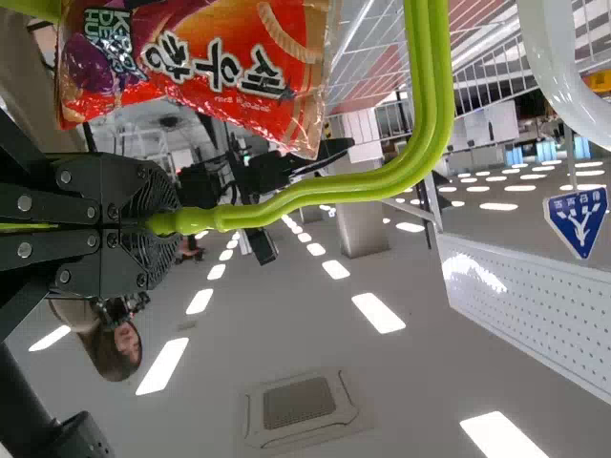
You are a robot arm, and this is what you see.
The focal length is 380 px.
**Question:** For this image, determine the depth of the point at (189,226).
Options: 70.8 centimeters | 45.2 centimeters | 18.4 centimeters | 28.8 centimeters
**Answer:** 18.4 centimeters

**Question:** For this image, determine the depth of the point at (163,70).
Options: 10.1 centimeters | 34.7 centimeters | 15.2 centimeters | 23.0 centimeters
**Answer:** 23.0 centimeters

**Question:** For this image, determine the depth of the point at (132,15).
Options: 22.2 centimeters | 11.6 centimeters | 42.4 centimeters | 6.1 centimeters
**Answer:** 22.2 centimeters

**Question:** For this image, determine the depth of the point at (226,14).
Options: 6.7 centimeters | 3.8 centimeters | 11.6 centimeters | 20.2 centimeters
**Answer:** 20.2 centimeters

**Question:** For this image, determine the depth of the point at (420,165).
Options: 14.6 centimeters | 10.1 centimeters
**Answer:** 14.6 centimeters

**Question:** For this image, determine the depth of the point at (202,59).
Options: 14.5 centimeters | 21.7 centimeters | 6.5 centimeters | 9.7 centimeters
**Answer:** 21.7 centimeters

